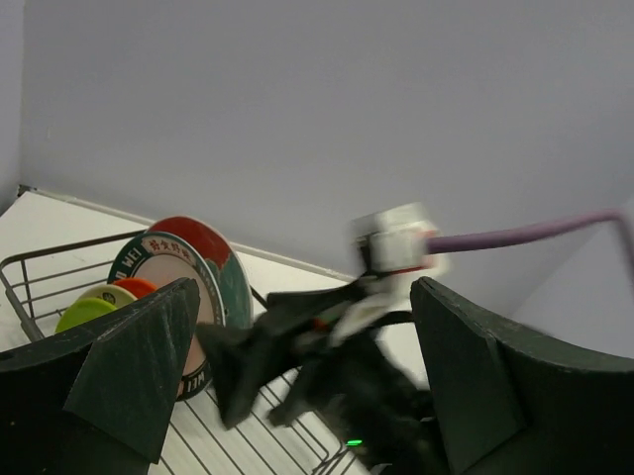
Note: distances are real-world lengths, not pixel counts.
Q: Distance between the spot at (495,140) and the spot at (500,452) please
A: Roughly 0.775 meters.
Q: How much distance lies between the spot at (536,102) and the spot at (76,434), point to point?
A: It comes to 0.835 meters.
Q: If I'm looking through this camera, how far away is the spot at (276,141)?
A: Around 0.697 meters.
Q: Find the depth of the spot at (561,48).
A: It's roughly 0.657 meters from the lens.
